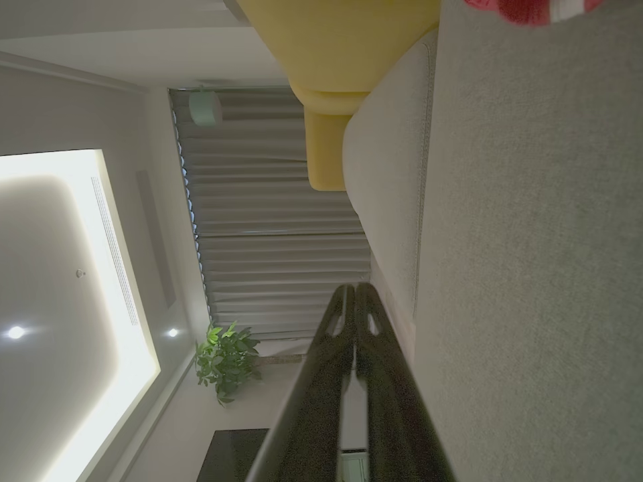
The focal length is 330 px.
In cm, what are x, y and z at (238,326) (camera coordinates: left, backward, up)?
(104.6, -421.0, -108.2)

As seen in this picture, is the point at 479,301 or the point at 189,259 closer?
the point at 479,301

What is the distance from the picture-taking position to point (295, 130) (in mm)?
3616

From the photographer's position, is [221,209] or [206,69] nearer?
[206,69]

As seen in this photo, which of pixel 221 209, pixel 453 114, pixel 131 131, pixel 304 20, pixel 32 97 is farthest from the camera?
pixel 221 209

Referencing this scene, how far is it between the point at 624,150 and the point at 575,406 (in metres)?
0.115

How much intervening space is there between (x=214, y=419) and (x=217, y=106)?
290.3 centimetres

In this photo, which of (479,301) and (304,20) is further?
(304,20)

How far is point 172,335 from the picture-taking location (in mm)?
3818

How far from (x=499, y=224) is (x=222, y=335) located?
3782mm

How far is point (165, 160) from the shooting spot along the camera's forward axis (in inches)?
145.42

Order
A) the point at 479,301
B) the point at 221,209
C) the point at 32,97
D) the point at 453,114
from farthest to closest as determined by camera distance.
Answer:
the point at 221,209 → the point at 32,97 → the point at 453,114 → the point at 479,301

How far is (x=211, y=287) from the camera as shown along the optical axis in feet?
13.630

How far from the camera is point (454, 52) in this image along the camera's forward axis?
0.958 feet

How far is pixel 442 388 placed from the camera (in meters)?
0.297

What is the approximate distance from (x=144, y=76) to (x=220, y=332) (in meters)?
2.497

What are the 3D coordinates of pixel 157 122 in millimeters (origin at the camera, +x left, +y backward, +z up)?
(1652, -3598, 1193)

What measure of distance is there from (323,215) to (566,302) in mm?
3713

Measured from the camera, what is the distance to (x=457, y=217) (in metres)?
0.270

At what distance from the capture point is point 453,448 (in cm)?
26.8

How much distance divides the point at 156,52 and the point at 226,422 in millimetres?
2962

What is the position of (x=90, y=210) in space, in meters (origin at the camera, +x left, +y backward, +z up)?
(1.756, -2.679, 0.226)

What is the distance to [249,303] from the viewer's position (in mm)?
4175
